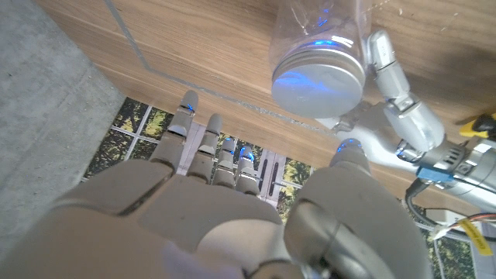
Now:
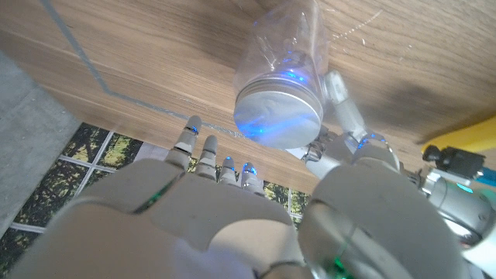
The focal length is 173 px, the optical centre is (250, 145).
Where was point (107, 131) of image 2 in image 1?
[146, 105]
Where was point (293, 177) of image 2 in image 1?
[315, 154]
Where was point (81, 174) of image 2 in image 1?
[128, 142]
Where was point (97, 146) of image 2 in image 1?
[139, 118]
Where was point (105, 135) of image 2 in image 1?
[145, 109]
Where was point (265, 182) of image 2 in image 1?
[287, 159]
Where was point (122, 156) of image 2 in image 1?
[160, 129]
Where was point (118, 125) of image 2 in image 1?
[155, 100]
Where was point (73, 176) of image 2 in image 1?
[122, 143]
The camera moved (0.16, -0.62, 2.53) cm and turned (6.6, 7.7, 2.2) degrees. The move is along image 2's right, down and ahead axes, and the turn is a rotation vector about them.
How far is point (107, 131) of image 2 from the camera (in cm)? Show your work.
In image 1: (146, 105)
Lens distortion: small
With the camera's turn undone = (146, 105) rotated by (-6.6, -7.7, -2.2) degrees = (113, 127)
Disparity in x = 113 − 107 = 6 px, too small to triangulate
Depth ≈ 62.1 cm
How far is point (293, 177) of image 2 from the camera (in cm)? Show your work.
In image 1: (315, 154)
Lens distortion: small
With the camera's turn undone = (315, 154) rotated by (-6.6, -7.7, -2.2) degrees = (291, 171)
Disparity in y = 171 − 177 = -6 px, too small to triangulate
Depth ≈ 58.8 cm
